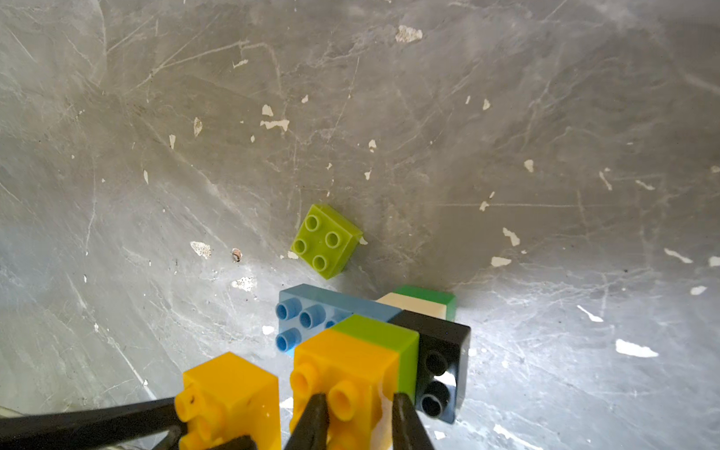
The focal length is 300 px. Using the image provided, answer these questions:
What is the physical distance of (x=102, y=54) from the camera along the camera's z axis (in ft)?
0.843

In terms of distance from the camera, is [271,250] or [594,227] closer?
[594,227]

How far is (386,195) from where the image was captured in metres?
0.181

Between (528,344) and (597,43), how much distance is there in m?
0.142

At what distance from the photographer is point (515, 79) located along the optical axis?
15.5cm

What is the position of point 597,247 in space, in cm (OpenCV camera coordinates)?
(11.7, 1.0, 14.7)

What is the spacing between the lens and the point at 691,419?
138 mm

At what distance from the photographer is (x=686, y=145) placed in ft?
0.441

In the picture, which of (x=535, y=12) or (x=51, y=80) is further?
(x=51, y=80)

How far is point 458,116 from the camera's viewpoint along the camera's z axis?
0.165 m

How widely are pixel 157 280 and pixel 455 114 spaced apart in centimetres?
26.5

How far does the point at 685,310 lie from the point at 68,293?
48.4 cm

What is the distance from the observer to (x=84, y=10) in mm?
261

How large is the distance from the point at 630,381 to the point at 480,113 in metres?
0.146

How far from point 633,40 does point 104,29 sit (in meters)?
0.367

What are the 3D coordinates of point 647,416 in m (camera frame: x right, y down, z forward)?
(0.141, 0.088, 0.143)

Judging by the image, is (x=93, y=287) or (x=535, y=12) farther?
(x=93, y=287)

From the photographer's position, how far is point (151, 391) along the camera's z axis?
268mm

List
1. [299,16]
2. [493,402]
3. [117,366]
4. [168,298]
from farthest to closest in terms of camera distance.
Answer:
1. [117,366]
2. [168,298]
3. [299,16]
4. [493,402]

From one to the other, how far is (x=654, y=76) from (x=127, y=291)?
0.389 meters

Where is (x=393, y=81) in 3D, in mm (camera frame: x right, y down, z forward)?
(19, -77, 176)

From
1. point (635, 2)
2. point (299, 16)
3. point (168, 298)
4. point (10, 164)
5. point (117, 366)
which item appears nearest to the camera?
point (635, 2)

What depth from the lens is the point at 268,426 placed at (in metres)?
0.102
